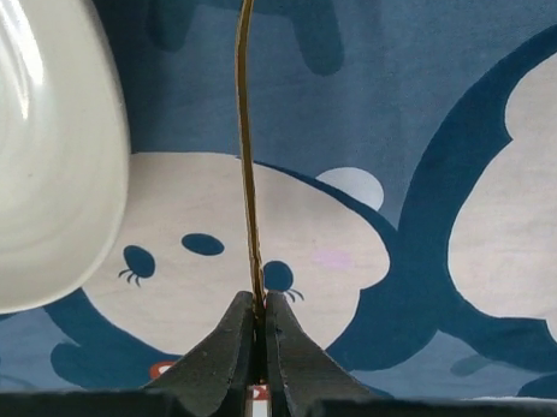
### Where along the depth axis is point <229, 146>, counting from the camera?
15 centimetres.

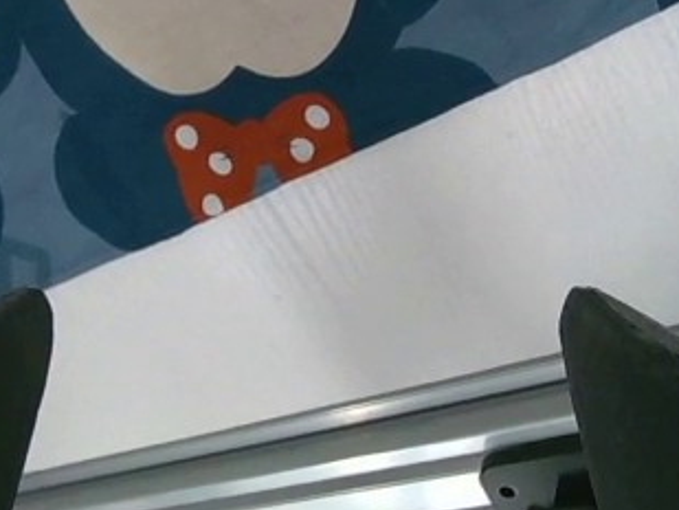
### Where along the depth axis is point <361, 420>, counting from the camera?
39 centimetres.

